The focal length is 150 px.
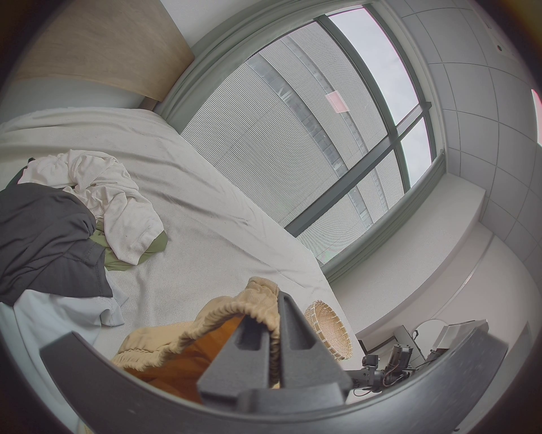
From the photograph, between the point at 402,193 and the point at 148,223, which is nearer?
the point at 148,223

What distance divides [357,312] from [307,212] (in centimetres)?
137.6

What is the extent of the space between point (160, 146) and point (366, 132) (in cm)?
170.8

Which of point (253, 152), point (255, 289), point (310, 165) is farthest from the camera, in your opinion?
point (310, 165)

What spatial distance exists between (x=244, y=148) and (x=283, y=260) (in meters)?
0.889

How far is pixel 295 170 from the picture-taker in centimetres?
127.2

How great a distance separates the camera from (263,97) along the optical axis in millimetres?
937

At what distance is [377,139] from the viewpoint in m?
1.242

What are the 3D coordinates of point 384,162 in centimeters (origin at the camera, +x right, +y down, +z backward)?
(123.9, -59.0, -127.5)

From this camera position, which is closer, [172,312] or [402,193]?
[172,312]

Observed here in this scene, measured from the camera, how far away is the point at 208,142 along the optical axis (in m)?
1.013

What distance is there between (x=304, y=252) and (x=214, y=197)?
990mm

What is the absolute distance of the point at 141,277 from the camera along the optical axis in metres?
0.202

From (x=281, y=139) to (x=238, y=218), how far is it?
0.808 metres

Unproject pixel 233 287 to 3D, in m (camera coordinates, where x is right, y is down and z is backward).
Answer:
(-0.100, 0.196, -0.374)

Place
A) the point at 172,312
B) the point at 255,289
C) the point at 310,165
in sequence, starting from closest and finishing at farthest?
the point at 255,289 < the point at 172,312 < the point at 310,165

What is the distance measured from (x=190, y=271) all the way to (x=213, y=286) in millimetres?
67

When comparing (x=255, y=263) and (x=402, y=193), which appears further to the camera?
(x=402, y=193)

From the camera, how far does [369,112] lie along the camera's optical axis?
1093 mm

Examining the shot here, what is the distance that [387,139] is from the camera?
3.922ft

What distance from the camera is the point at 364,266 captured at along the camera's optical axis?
1668mm

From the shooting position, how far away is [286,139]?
1130mm

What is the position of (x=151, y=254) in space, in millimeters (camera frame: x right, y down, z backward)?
(-249, 80, -250)
